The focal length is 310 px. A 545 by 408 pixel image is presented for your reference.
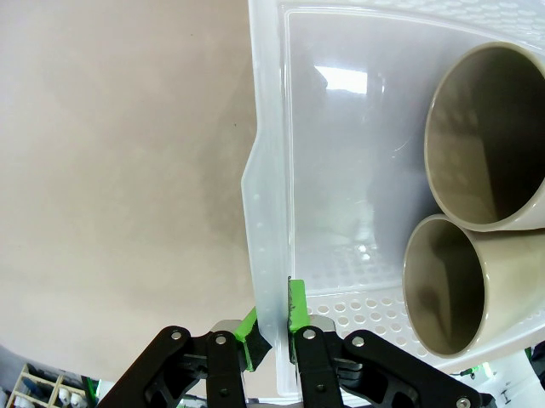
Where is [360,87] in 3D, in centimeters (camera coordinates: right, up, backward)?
(4.7, 6.4, -15.1)

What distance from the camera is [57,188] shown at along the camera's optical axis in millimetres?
174

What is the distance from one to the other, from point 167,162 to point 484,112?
19.1 centimetres

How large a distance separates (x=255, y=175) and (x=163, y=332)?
62mm

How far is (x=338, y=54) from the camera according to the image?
141 mm

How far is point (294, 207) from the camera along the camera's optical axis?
186 mm

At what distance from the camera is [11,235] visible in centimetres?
19.3

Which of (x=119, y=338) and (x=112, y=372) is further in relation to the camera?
(x=112, y=372)

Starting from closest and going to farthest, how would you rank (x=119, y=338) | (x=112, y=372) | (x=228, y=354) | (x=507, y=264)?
(x=228, y=354) < (x=507, y=264) < (x=119, y=338) < (x=112, y=372)

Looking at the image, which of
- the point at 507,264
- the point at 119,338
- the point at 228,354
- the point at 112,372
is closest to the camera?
the point at 228,354

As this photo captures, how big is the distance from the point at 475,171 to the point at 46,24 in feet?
0.890

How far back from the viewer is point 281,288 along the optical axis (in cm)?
10.7

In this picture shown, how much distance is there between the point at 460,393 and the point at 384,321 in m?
0.147

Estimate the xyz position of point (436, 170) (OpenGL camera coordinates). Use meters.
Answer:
(0.092, 0.021, -0.155)

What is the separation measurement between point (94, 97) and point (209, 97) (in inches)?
2.67

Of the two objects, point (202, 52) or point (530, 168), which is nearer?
point (202, 52)

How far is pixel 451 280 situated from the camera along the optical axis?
0.183 metres

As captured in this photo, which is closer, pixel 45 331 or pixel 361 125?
pixel 361 125

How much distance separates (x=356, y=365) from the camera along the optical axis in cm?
8.5

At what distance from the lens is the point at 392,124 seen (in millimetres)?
161

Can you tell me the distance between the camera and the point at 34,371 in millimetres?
2150

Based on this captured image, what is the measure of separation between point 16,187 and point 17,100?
0.220 ft

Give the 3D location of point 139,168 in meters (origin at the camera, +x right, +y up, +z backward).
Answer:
(-0.079, 0.024, -0.170)
